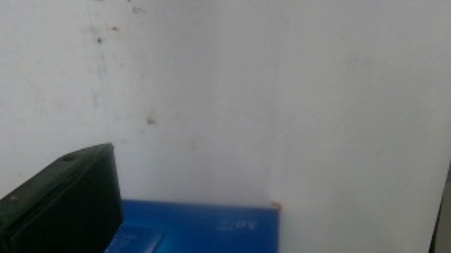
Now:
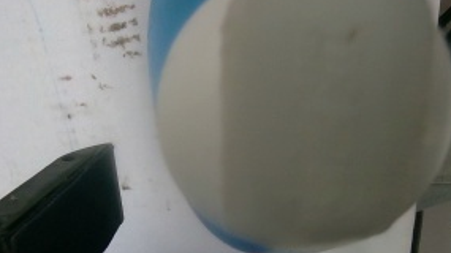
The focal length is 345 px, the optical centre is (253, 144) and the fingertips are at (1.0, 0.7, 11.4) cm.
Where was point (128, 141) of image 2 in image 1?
[158, 72]
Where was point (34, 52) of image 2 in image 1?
out of view
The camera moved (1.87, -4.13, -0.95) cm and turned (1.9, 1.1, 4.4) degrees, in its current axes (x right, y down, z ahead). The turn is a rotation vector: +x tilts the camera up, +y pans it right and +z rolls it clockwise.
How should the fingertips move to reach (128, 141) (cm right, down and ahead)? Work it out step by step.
In image 1: (158, 72)
Lens distortion: small
Without the rotation = (158, 72) rotated by (-1.9, -1.1, -4.4) degrees = (147, 91)
Parallax in y = 91 - 141 = -50 px
Pixels from centre = 91 - 144 = -53 px
Depth = (focal length × move down - pixels from centre × move ahead) / parallax = (345 × (-4.13) - (-53) × (-0.95)) / (-50) = (-1424.85 - 50.35) / (-50) = -1475.2 / (-50) = 29.5 cm
Right of the camera = (x - centre x) × depth / focal length = (128 - 253) × 29.5 / 345 = -10.7 cm
Down from the camera = (y - centre y) × depth / focal length = (141 - 144) × 29.5 / 345 = -0.3 cm
From the fingertips = (right, down, depth) - fingertips = (-10.7, -0.3, 29.5) - (1.0, 0.7, 11.4) = (-11.7, -1.0, 18.1) cm
Between the fingers? no
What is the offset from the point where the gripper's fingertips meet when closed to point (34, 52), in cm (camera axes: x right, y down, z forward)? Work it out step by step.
In image 1: out of view, so can't triangulate
Estimated depth ≈ 26.7 cm
Right of the camera ≈ -17.2 cm
Down from the camera ≈ -7.1 cm
From the fingertips = (right, down, depth) - fingertips = (-17.2, -7.1, 26.7) - (1.0, 0.7, 11.4) = (-18.2, -7.8, 15.3) cm
Between the fingers? no
